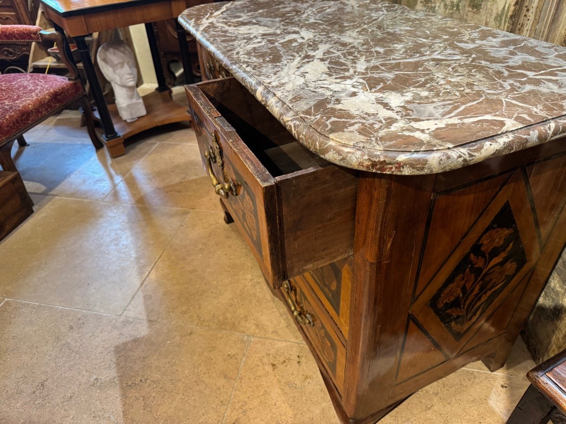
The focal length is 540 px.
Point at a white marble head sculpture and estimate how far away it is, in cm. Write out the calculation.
Location: (121, 78)
Opposite edges: (110, 42), (135, 119)
Size in pixels = √((135 − 110)² + (119 − 42)²) = 81 px
Actual size ≈ 36.3 cm
Depth = focal length × actual size / size in pixels = 540 × 36.3 / 81 = 242.0 cm
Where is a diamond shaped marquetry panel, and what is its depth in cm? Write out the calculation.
Location: (471, 270)
Opposite edges: (408, 379), (524, 168)
Size in pixels = √((524 − 408)² + (379 − 168)²) = 241 px
Actual size ≈ 44.5 cm
Depth = focal length × actual size / size in pixels = 540 × 44.5 / 241 = 99.7 cm
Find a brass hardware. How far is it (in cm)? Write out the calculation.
Location: (218, 160)
Opposite edges: (211, 134), (227, 198)
Size in pixels = √((227 − 211)² + (198 − 134)²) = 66 px
Actual size ≈ 12.6 cm
Depth = focal length × actual size / size in pixels = 540 × 12.6 / 66 = 103.1 cm
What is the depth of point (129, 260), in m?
1.771
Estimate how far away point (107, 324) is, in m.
1.543
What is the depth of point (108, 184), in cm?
221.6
